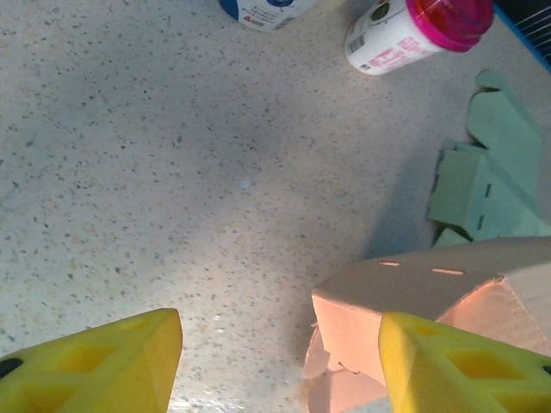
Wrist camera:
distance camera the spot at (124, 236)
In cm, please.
23 centimeters
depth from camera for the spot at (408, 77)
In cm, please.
41 centimeters
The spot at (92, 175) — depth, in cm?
23 centimeters
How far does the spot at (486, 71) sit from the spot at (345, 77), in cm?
30 centimeters
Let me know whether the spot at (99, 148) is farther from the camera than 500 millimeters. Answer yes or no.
No
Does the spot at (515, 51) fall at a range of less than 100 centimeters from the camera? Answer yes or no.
Yes
